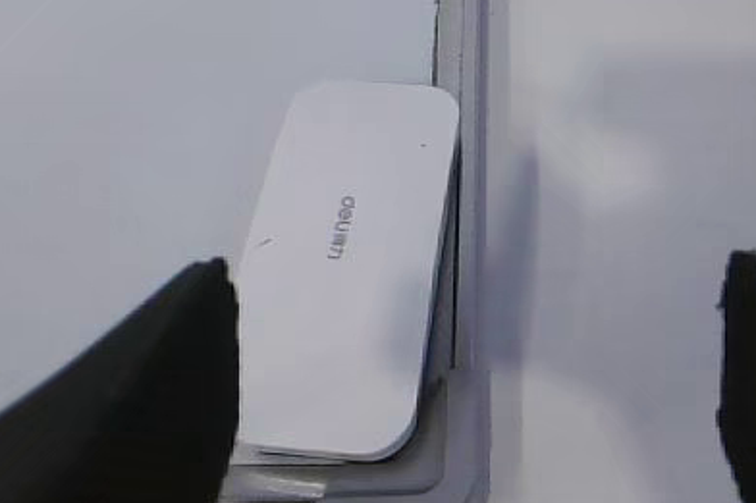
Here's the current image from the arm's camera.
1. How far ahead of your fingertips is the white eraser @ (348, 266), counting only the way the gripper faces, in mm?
151 mm
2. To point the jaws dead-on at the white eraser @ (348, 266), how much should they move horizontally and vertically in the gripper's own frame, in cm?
3.7 cm to the left, then 9.1 cm down
